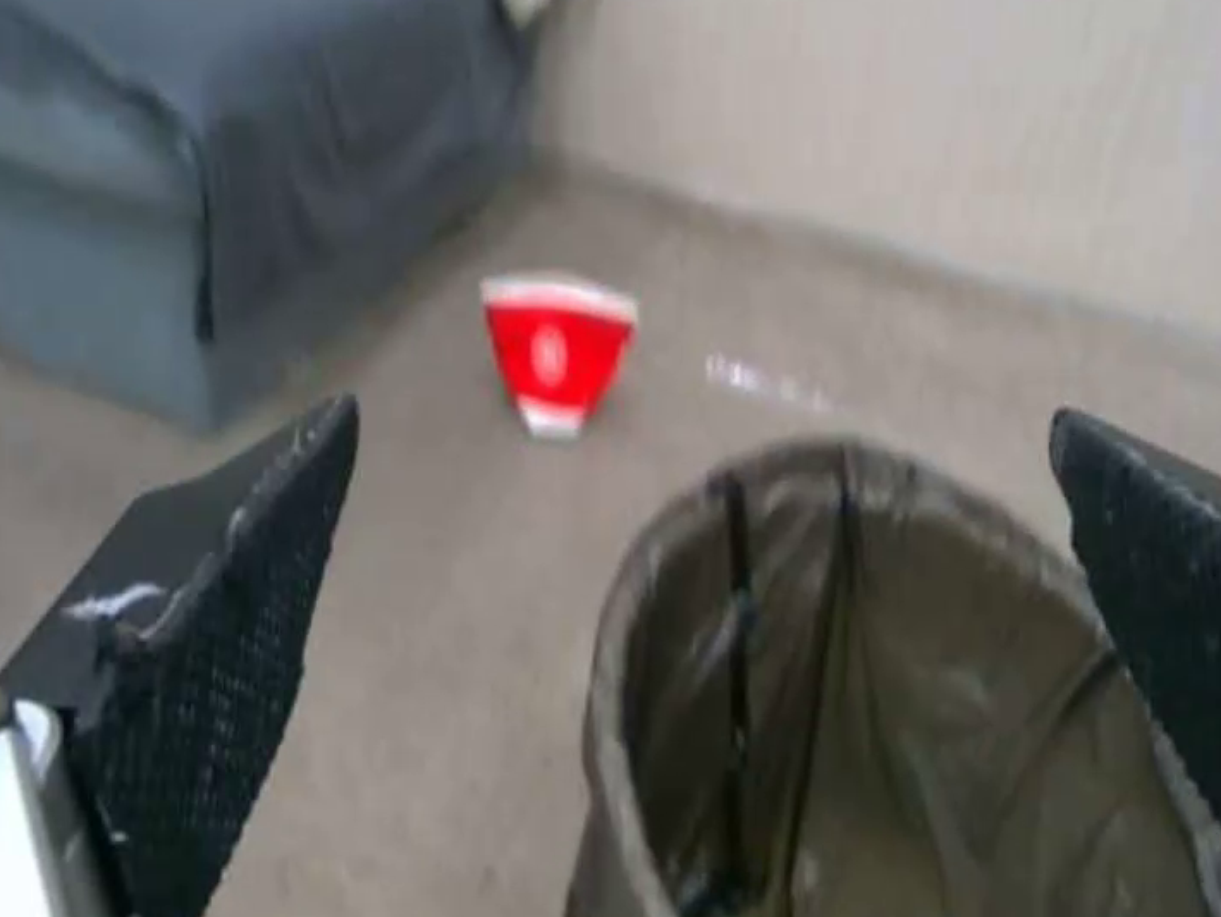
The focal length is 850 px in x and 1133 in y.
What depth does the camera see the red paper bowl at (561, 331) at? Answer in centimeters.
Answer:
About 83.9 cm.
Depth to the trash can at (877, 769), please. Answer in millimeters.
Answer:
Estimated at 434 mm.
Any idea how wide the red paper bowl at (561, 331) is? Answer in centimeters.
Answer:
I'd put it at 12.6 cm.
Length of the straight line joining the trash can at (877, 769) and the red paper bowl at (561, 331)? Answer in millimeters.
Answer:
It comes to 491 mm.
